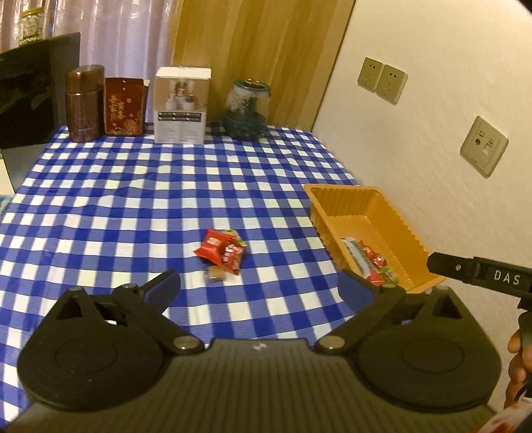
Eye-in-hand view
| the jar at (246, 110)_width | 116 millimetres |
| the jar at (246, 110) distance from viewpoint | 623 millimetres |
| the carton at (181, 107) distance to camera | 543 millimetres |
